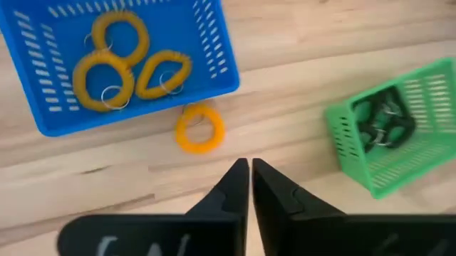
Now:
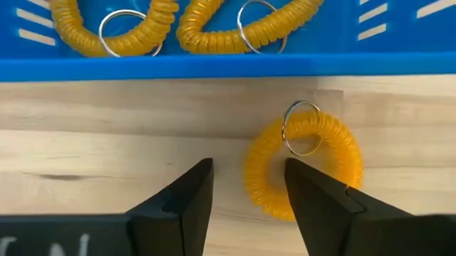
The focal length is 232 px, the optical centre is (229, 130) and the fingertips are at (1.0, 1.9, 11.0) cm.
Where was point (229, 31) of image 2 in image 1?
[157, 87]
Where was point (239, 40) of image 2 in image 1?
[163, 90]
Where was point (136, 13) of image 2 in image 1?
[117, 88]
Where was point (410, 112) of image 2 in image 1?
[242, 101]
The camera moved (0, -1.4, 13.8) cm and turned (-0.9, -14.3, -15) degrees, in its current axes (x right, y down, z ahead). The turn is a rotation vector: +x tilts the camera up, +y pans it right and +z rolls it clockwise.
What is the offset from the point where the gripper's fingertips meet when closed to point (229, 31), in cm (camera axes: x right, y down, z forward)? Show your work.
Same point in image 1: (157, 87)
Lens distortion: small
Corrected for the turn = (157, 87) rotated by (0.9, 14.3, 15) degrees = (230, 76)
Parallax in y = 76 - 31 = 45 px
Pixels from centre = 76 - 130 = -54 px
Depth = (focal length × move down - pixels from centre × move ahead) / parallax = (232 × (-1.4) - (-54) × 13.8) / 45 = (-324.8 - (-745.2)) / 45 = 420.4 / 45 = 9.3 cm
Right of the camera = (x - centre x) × depth / focal length = (229 - 229) × 9.3 / 232 = 0.0 cm
Down from the camera = (y - centre y) × depth / focal length = (31 - 130) × 9.3 / 232 = -4.0 cm
Offset = (right, down, depth) - fingertips = (0.0, -4.0, 9.3) - (1.0, 1.9, 11.0) = (-1.0, -5.9, -1.7) cm
If I closed now, would that point be between the fingertips? no
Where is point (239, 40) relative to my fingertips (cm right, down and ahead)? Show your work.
Same point in image 1: (163, 90)
Lens distortion: small
Corrected for the turn = (163, 90) rotated by (0.9, 14.3, 15) degrees = (234, 80)
Parallax in y = 80 - 40 = 40 px
Pixels from centre = 80 - 130 = -50 px
Depth = (focal length × move down - pixels from centre × move ahead) / parallax = (232 × (-1.4) - (-50) × 13.8) / 40 = (-324.8 - (-690)) / 40 = 365.2 / 40 = 9.1 cm
Right of the camera = (x - centre x) × depth / focal length = (239 - 229) × 9.1 / 232 = 0.4 cm
Down from the camera = (y - centre y) × depth / focal length = (40 - 130) × 9.1 / 232 = -3.5 cm
Offset = (right, down, depth) - fingertips = (0.4, -3.5, 9.1) - (1.0, 1.9, 11.0) = (-0.6, -5.4, -1.9) cm
If I closed now, would that point be between the fingertips? no
